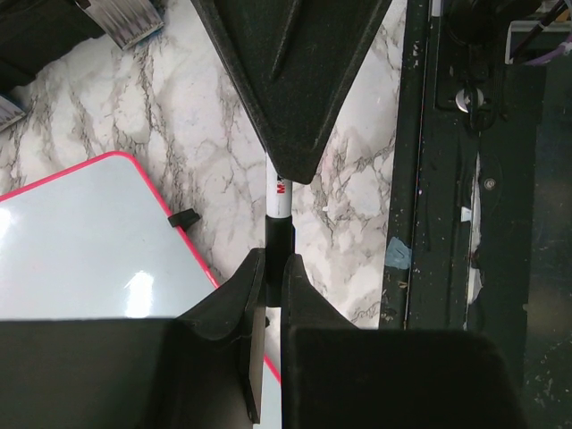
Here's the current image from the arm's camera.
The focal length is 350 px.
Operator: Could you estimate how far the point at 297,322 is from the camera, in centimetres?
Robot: 7.8 cm
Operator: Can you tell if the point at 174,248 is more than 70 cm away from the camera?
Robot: no
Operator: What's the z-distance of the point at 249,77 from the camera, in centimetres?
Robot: 10.3 cm
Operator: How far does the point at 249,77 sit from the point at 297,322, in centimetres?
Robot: 7.1 cm
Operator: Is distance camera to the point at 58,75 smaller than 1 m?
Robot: yes
